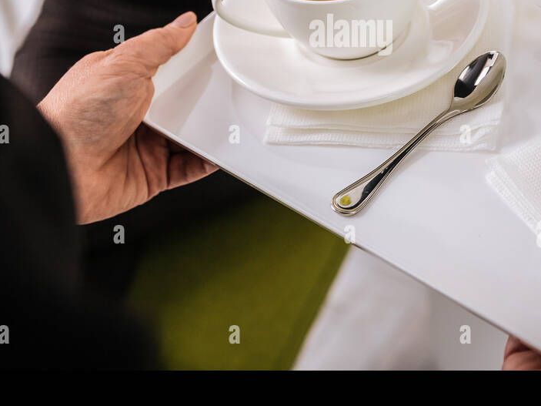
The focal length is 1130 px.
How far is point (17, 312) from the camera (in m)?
0.528
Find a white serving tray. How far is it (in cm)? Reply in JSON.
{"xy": [456, 191], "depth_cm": 57.1}
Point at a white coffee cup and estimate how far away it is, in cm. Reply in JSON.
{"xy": [334, 15], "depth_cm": 59.1}
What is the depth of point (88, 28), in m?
0.919
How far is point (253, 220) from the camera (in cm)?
86.0
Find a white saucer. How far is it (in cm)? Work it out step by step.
Location: (370, 75)
Edge pixels: (234, 78), (486, 12)
Apparent size = √((486 - 234)² + (78 - 12)²) = 260 px
Physical size ≈ 14.6 cm
Distance = focal length · physical size / apparent size = 1130 · 14.6 / 260 = 63.5 cm
